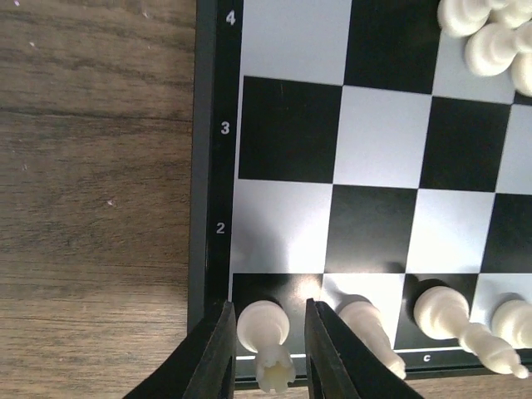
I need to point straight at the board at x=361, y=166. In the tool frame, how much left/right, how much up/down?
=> 3.0 cm right, 3.6 cm up
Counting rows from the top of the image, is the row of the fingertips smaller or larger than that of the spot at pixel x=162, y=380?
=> smaller
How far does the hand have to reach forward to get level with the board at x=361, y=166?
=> 3.2 cm
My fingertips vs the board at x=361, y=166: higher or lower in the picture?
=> lower
